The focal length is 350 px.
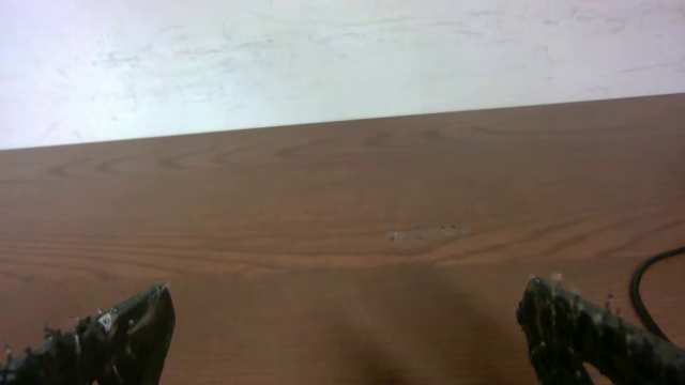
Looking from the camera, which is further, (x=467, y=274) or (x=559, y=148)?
(x=559, y=148)

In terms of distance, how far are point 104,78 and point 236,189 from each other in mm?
337

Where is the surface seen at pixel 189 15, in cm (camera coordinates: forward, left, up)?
(51.3, 22.2, 26.2)

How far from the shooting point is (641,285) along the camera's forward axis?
0.278 m

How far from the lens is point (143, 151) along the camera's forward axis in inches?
23.22

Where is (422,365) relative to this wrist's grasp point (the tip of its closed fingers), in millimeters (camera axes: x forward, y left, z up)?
(149, -59, -88)

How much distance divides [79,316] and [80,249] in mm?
108

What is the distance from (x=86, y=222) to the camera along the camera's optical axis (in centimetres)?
43.3

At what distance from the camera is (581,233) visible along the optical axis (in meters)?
0.331

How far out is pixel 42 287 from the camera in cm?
34.8

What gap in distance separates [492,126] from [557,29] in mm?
173

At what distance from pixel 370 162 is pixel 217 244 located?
0.746ft

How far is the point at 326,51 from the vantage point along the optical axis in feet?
1.740

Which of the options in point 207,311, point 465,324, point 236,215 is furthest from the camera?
point 236,215

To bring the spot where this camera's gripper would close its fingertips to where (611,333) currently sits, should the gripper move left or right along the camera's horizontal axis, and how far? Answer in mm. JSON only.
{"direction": "right", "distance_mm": 54}

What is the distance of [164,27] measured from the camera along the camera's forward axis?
0.524 m

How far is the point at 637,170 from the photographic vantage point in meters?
0.404

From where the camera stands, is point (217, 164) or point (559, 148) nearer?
point (559, 148)

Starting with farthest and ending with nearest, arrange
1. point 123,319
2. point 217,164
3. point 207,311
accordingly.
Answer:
point 217,164
point 207,311
point 123,319

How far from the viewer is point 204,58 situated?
545mm

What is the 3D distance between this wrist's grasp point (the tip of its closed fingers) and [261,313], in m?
0.222

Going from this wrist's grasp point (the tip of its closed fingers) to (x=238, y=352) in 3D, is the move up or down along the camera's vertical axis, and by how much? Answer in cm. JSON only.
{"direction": "down", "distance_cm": 9.0}

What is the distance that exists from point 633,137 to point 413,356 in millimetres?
448

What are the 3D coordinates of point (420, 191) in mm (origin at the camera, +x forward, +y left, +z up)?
(415, -96, -1)

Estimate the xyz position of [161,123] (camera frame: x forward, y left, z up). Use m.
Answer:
(0.613, 0.316, 0.120)

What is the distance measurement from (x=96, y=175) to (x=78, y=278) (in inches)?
9.50

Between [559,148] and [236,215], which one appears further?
[559,148]
